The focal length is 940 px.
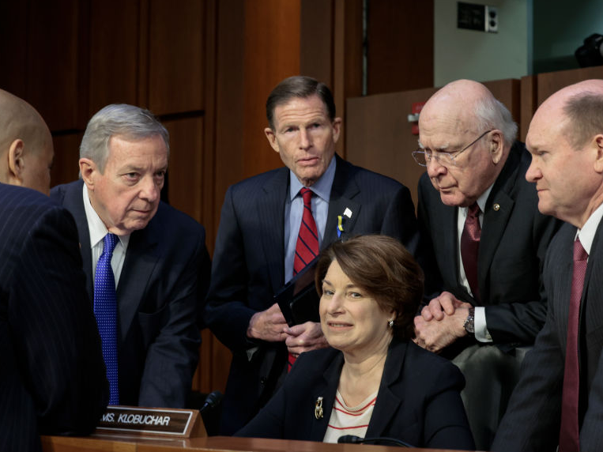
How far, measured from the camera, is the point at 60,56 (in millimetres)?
6369

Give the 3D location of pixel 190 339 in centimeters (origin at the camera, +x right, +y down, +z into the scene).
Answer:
(-34, 34, 284)

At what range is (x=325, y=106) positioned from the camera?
3182 mm

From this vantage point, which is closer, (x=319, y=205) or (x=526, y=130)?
(x=319, y=205)

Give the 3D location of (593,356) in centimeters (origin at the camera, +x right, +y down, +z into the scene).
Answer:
(65, 29, 211)

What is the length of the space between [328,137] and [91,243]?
0.89 meters

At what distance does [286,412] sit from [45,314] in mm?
969

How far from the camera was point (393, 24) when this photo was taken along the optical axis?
498 cm

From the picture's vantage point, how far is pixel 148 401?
2701 mm

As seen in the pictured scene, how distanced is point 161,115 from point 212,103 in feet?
1.46

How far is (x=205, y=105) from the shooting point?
18.3 ft

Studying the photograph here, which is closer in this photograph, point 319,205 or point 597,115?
point 597,115

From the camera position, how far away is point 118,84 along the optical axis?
6.01 m

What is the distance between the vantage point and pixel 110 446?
163 centimetres

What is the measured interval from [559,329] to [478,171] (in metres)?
0.71

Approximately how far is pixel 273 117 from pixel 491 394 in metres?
1.20

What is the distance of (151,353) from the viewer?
2791 mm

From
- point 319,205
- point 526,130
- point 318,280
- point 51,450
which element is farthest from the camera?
point 526,130

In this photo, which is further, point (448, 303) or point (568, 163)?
point (448, 303)

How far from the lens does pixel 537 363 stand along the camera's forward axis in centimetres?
231

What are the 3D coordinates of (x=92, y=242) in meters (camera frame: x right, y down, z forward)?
(-0.63, 0.05, 2.83)

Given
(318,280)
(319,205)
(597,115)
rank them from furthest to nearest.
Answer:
(319,205)
(318,280)
(597,115)

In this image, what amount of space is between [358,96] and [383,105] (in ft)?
0.60
